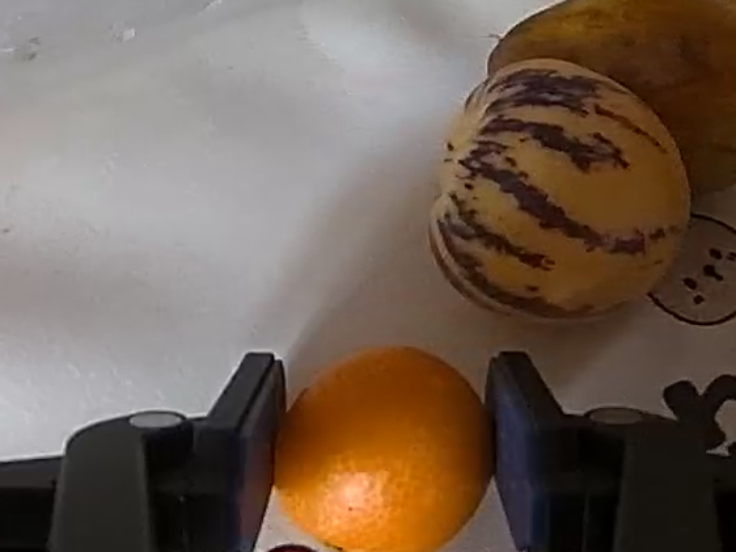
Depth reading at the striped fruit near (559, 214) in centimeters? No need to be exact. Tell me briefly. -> About 17cm.
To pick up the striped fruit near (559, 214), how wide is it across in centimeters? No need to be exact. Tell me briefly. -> About 5cm across.
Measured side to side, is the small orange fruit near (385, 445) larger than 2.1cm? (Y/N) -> Y
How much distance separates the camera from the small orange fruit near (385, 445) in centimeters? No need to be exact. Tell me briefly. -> Roughly 13cm from the viewpoint.
